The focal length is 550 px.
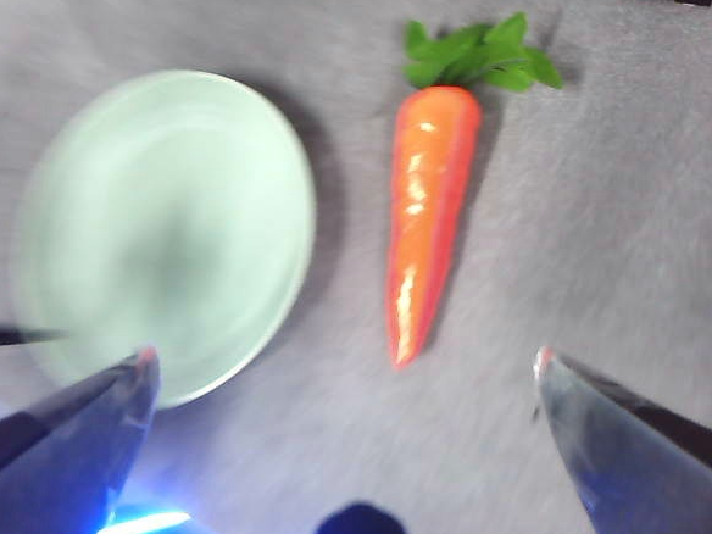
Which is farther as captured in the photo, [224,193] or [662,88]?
[224,193]

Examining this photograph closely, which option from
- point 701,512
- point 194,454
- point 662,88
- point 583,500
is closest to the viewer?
point 701,512

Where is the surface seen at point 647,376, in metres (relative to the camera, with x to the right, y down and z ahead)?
(0.134, 0.050, 0.256)

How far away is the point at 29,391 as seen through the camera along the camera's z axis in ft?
1.169

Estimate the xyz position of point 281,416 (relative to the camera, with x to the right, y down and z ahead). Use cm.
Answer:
(-4.1, 8.3, 30.6)

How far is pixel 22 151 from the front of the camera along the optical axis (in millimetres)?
393

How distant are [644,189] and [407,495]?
0.190 metres

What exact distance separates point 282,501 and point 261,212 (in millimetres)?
161

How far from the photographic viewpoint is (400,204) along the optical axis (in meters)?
0.277

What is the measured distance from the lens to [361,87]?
12.67 inches

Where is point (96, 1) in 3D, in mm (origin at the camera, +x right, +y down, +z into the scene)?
(-188, -193, 396)

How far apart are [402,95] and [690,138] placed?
14.7 centimetres

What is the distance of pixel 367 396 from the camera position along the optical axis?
293 mm

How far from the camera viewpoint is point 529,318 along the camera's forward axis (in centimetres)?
27.5

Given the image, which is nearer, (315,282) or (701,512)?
(701,512)

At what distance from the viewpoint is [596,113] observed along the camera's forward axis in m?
0.280

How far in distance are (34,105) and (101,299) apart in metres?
0.162

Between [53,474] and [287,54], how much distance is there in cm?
30.1

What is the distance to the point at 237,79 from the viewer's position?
34.8 centimetres

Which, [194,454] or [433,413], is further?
[194,454]

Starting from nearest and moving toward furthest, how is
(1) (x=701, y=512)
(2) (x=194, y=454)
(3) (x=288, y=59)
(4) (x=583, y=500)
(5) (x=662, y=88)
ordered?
1. (1) (x=701, y=512)
2. (4) (x=583, y=500)
3. (5) (x=662, y=88)
4. (2) (x=194, y=454)
5. (3) (x=288, y=59)

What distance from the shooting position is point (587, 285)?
269 mm

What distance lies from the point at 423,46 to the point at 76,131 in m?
0.246
